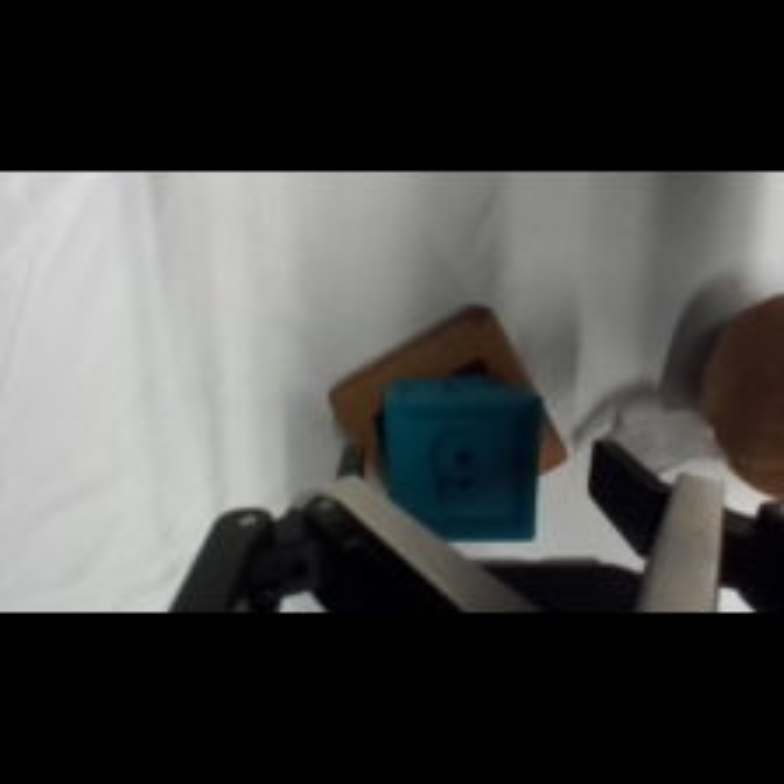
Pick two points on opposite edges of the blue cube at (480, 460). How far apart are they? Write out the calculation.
Real span ≈ 5.9 cm
Edges: (386, 460), (537, 460)
Apparent span = 537 - 386 = 151 px
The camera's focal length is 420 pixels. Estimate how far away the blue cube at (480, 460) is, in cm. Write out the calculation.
Distance from the camera = focal length · real span / apparent span = 420 · 5.9 / 151 = 16.4 cm
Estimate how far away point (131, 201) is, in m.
0.220
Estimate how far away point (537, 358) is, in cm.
23.2
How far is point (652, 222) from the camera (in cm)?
21.8
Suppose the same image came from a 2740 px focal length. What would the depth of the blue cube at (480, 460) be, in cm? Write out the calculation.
Distance from the camera = focal length · real span / apparent span = 2740 · 5.9 / 151 = 107.1 cm
